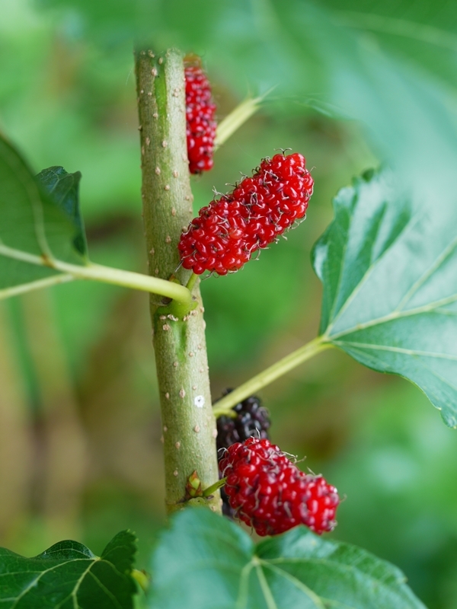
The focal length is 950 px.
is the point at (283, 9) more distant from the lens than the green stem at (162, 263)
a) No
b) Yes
a
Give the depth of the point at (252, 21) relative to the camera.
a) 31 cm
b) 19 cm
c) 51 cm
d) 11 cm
d
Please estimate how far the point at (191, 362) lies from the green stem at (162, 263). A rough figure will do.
2 cm
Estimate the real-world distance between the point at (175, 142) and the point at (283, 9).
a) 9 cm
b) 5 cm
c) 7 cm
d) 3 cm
b
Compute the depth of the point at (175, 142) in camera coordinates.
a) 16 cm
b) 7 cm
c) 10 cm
a
